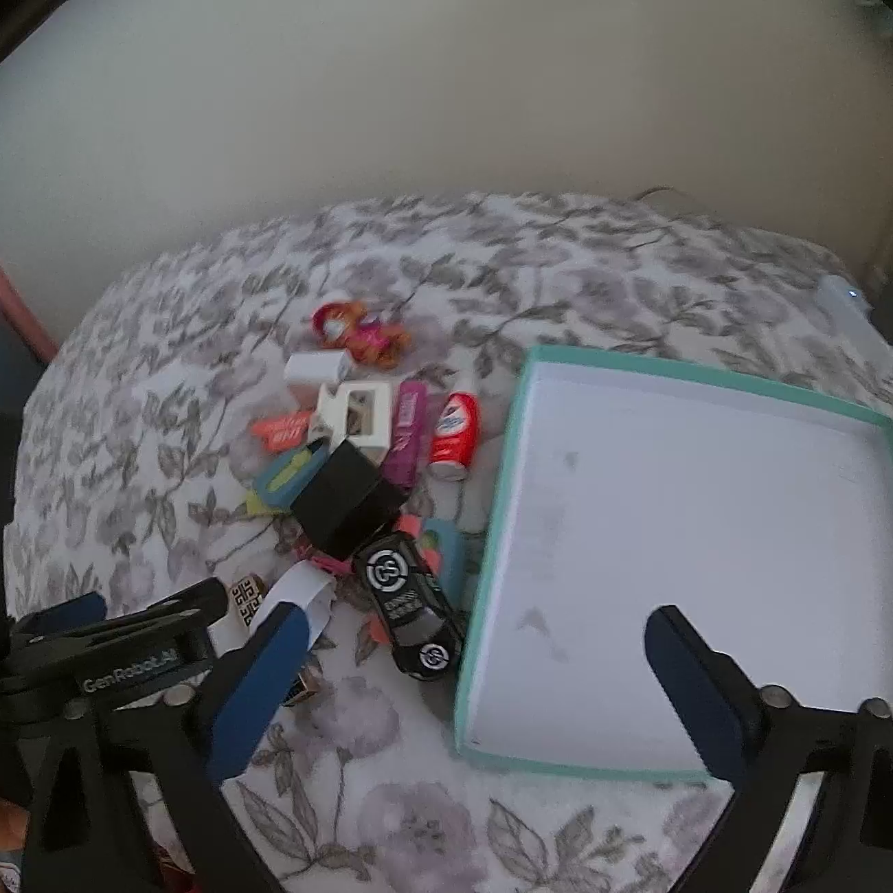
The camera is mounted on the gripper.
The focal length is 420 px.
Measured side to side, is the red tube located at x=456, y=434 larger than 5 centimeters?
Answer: No.
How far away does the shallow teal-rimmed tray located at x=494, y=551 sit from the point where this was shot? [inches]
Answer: That's 8.1 inches.
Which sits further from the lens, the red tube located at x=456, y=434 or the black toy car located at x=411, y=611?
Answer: It would be the red tube.
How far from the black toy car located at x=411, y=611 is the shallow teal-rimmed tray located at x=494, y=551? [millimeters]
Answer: Around 53 millimeters.
